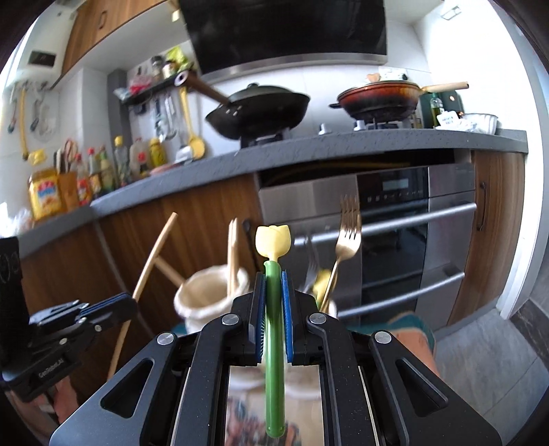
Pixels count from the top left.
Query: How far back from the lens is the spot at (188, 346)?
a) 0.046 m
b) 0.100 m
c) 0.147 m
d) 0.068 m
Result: d
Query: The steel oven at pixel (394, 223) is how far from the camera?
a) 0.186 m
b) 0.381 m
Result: b
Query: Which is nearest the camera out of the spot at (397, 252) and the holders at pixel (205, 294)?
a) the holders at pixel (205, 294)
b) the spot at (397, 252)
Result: a
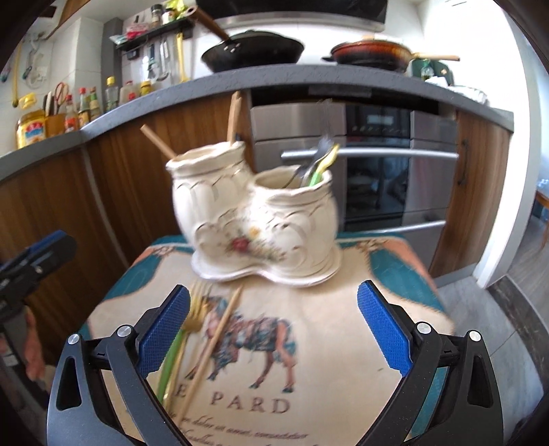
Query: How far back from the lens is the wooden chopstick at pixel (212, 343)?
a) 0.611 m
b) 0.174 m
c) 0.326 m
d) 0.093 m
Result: b
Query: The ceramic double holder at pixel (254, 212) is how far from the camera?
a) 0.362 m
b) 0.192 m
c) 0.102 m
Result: b
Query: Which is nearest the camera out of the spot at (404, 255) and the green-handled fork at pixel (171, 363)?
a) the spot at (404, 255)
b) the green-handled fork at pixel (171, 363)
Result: b
